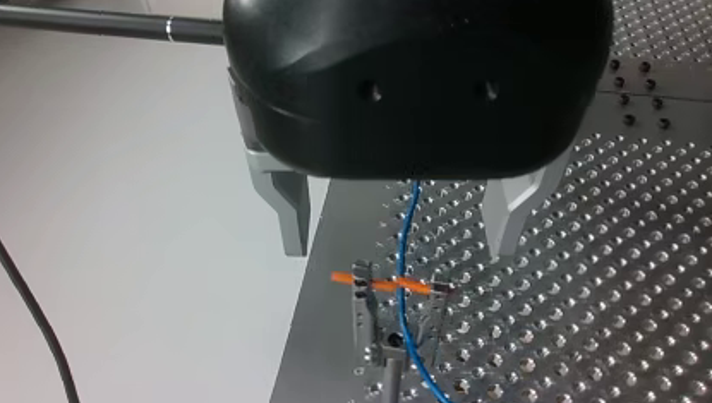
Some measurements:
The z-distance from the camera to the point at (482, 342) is 33.3 cm.
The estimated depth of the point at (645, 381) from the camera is 31.2 cm.
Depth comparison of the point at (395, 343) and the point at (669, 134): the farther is the point at (669, 134).
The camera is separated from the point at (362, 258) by 37.8 cm.
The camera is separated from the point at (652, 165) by 43.9 cm.
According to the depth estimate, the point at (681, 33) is 57.7 cm from the camera.
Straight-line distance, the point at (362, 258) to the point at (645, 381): 19.5 cm.
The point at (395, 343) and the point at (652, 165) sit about 34.0 cm from each other.
